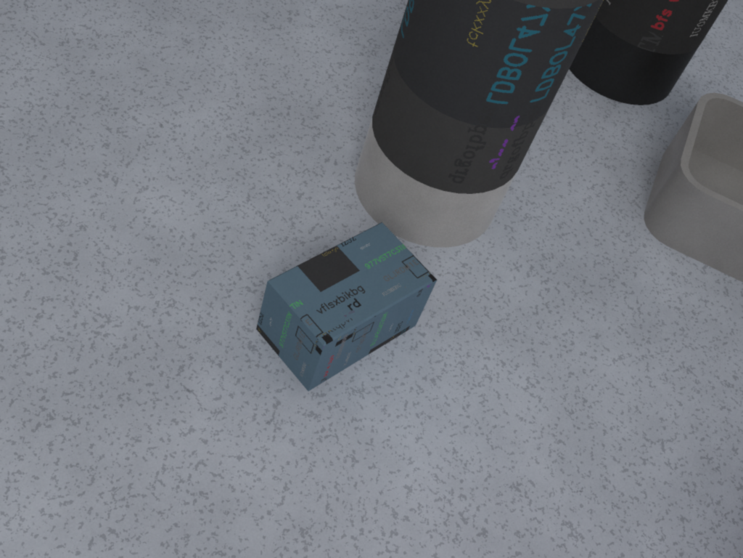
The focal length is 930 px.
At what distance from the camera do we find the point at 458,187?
428 millimetres

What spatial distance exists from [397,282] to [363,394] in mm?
51

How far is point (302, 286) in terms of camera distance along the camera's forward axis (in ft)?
1.252

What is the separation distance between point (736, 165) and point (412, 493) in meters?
0.305

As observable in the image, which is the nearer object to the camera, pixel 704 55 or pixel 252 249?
pixel 252 249

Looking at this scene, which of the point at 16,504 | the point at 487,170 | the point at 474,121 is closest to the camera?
the point at 16,504

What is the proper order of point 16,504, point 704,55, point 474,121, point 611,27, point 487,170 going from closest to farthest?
1. point 16,504
2. point 474,121
3. point 487,170
4. point 611,27
5. point 704,55

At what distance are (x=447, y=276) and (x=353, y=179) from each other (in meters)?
0.072

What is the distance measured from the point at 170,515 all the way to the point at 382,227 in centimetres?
15.1

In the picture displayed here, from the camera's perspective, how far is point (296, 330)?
380mm

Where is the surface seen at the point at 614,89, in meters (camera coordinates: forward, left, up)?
(0.564, -0.147, 0.115)

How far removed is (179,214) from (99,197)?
3.8cm

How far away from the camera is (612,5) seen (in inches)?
21.03

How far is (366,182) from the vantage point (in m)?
0.458

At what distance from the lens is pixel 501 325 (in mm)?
442

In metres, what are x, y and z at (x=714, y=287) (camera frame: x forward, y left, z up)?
(0.491, -0.181, -0.004)

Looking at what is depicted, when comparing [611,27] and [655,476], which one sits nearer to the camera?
[655,476]

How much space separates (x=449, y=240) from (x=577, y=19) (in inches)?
5.25

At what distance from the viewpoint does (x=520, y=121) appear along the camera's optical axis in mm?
402

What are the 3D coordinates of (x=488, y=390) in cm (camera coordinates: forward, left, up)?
(41.7, -5.3, -5.0)

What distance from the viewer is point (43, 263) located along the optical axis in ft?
1.325

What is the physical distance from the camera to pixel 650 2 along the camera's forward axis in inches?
20.38
